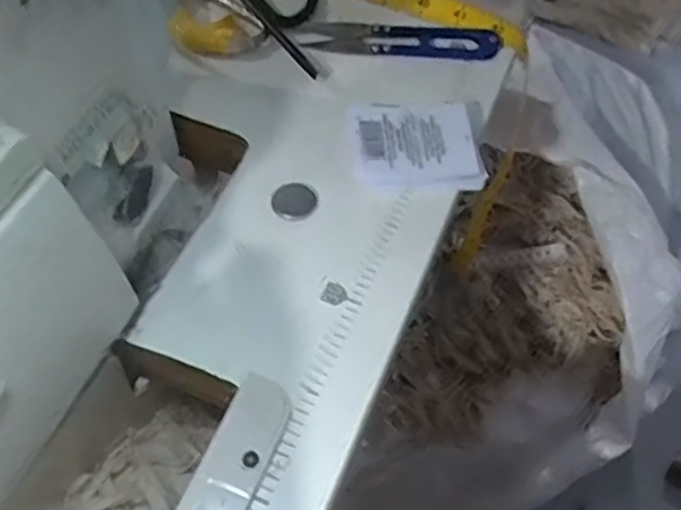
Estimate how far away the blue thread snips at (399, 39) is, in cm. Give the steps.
Edge pixels: (298, 35), (502, 47)
True span ≈ 12.5 cm
Apparent span = √((502 − 298)² + (47 − 35)²) = 204 px
Focal length ≈ 690 px
Distance from the camera = focal length × true span / apparent span = 690 × 12.5 / 204 = 42.3 cm
